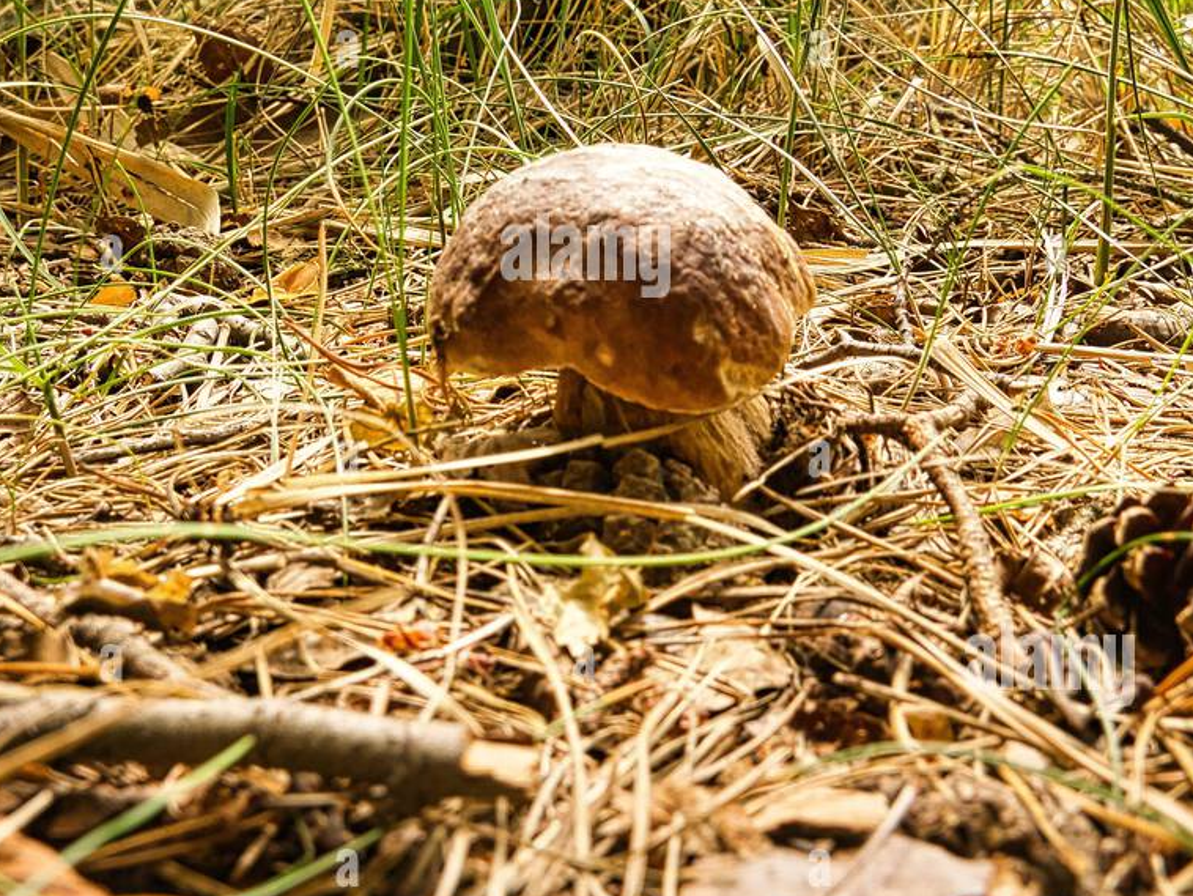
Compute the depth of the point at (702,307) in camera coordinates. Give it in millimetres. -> approximately 295 millimetres
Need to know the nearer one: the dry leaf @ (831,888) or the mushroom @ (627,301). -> the dry leaf
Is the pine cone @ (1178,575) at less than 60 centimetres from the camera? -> yes
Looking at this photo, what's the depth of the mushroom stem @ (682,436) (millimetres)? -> approximately 325 millimetres
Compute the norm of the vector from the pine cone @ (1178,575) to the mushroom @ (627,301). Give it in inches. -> approximately 4.6 inches
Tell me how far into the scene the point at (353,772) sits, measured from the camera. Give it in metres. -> approximately 0.216 metres
